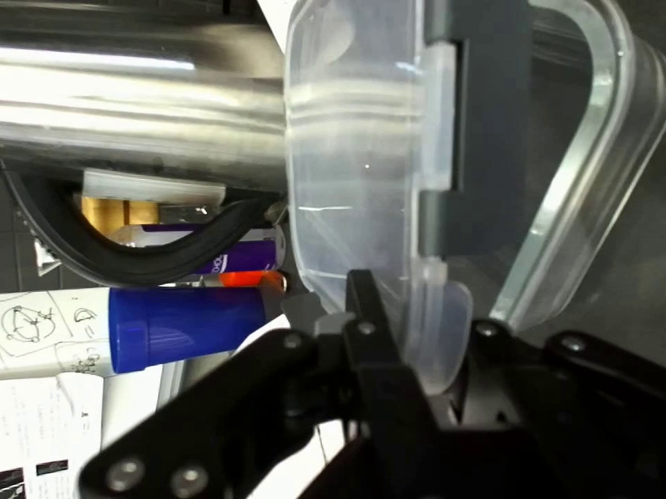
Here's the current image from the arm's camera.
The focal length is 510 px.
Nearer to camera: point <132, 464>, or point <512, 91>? Point <132, 464>.
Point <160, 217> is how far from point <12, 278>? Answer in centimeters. 30.4 cm.
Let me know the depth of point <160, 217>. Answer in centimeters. 46.5 cm.
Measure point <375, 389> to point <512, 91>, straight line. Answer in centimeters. 8.0 cm.
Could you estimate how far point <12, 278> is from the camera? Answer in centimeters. 62.9 cm.
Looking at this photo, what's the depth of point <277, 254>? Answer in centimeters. 47.9 cm.
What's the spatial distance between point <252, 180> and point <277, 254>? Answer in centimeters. 9.2 cm.
